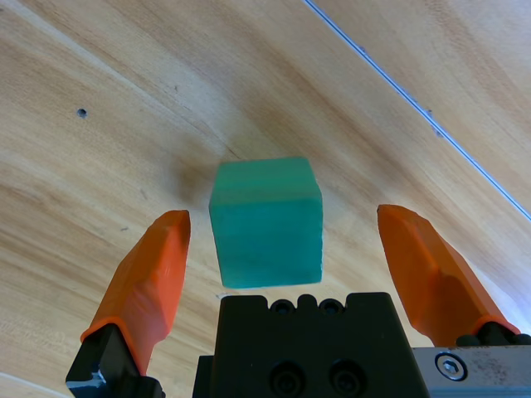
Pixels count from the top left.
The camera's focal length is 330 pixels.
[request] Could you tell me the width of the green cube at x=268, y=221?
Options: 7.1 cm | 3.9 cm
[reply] 3.9 cm
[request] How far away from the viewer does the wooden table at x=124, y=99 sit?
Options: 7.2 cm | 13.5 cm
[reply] 13.5 cm
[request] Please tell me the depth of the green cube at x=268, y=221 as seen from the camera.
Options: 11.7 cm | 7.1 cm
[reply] 11.7 cm
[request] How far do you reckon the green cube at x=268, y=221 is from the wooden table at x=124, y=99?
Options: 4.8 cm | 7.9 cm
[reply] 7.9 cm
